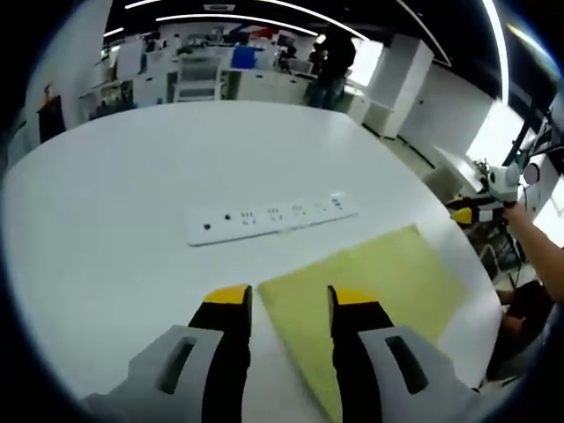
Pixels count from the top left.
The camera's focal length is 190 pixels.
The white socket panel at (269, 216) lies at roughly 27.9 cm from the camera.
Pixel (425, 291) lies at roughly 24.0 cm from the camera.
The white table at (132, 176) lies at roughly 25.2 cm from the camera.
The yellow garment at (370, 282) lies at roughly 23.6 cm from the camera.
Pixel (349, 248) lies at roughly 27.6 cm from the camera.
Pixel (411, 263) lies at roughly 27.8 cm from the camera.
